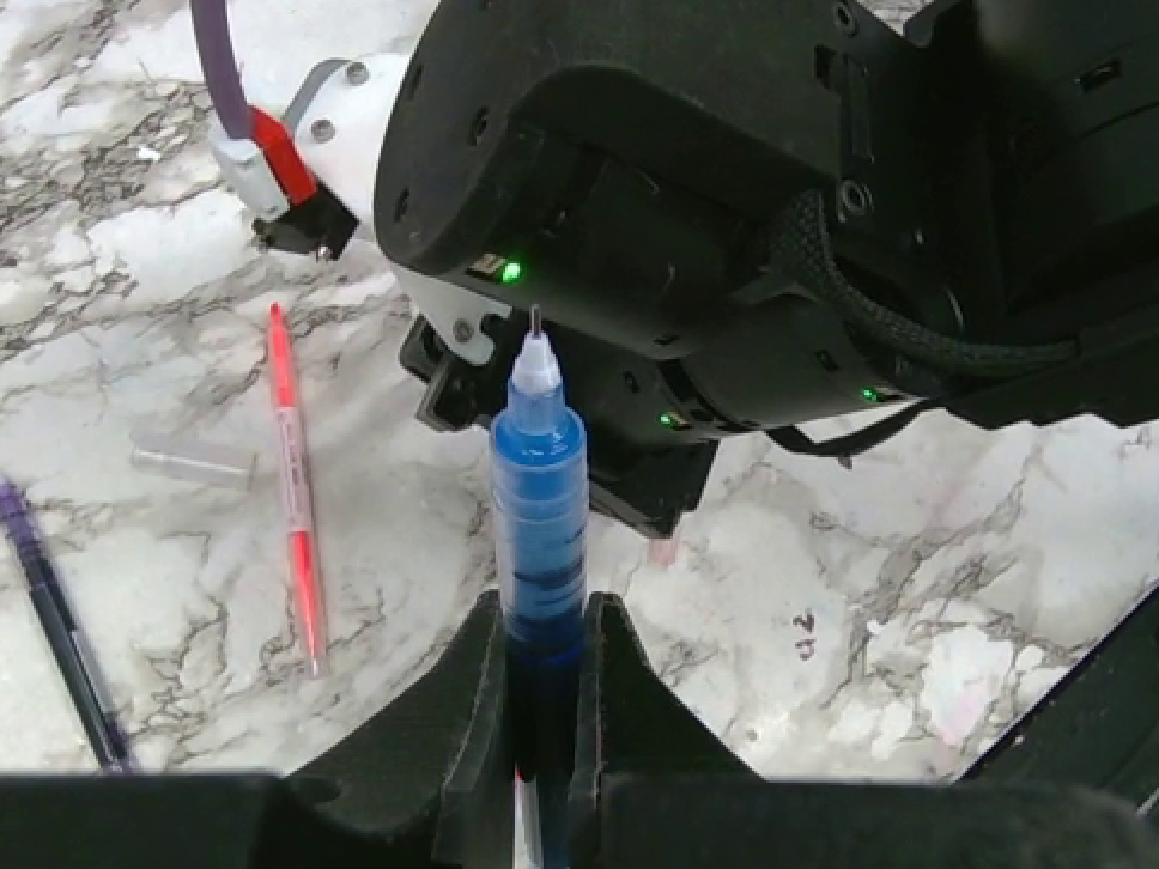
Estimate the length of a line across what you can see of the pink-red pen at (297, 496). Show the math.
Actual size ~ 14.3 cm
Edges: (277, 304), (316, 673)
Apparent size = sqrt((316 - 277)**2 + (673 - 304)**2) = 371 px
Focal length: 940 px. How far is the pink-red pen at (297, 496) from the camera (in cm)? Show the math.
Distance from the camera = focal length * actual size / apparent size = 940 * 14.3 / 371 = 36.2 cm
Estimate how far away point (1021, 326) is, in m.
0.15
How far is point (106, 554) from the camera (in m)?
0.33
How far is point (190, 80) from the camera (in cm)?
38.6
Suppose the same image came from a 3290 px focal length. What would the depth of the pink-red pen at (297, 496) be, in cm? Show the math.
Distance from the camera = focal length * actual size / apparent size = 3290 * 14.3 / 371 = 126.8 cm
